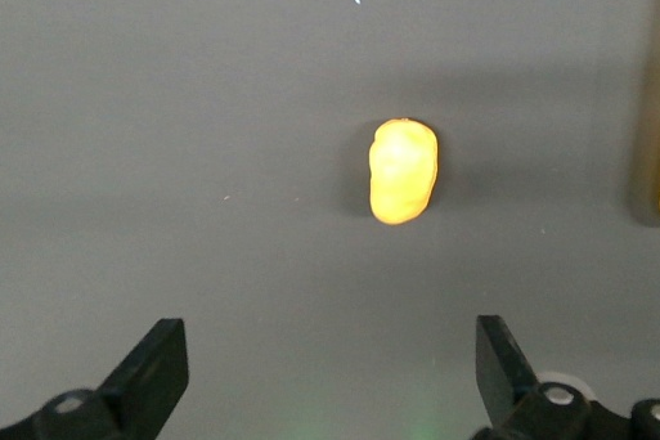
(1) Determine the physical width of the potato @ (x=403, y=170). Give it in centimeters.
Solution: Roughly 5.7cm.
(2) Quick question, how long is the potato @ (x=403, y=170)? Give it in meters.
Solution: Probably 0.090m.
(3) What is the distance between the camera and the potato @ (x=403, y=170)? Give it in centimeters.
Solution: 40.7cm.
